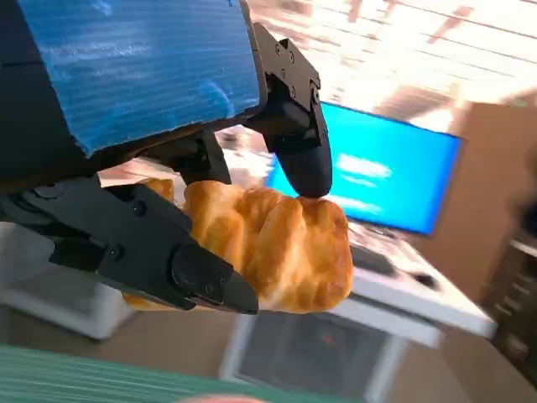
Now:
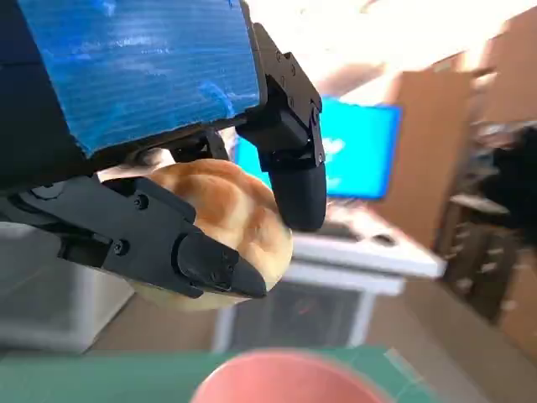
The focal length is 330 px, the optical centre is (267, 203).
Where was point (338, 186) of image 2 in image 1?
[379, 215]
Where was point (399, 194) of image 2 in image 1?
[451, 233]
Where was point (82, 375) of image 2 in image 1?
[45, 372]
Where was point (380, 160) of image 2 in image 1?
[430, 191]
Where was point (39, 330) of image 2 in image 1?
[61, 314]
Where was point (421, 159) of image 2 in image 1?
[481, 199]
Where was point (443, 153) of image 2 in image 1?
[507, 195]
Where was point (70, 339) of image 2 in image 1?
[88, 328]
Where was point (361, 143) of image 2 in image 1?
[410, 170]
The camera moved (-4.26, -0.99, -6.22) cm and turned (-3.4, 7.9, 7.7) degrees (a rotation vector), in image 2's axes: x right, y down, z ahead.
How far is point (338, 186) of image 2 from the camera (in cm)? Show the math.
Match in image 1: (379, 215)
Lens distortion: small
With the camera's turn undone = (379, 215) rotated by (3.4, -7.9, -7.7) degrees = (330, 184)
Disparity in x = 330 - 338 = -8 px, too small to triangulate
Estimated depth: about 128.2 cm
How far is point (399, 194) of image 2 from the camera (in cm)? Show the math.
Match in image 1: (451, 233)
Lens distortion: small
With the camera's turn undone = (451, 233) rotated by (3.4, -7.9, -7.7) degrees = (396, 192)
Disparity in x = 396 - 399 = -3 px, too small to triangulate
Estimated depth: about 242.8 cm
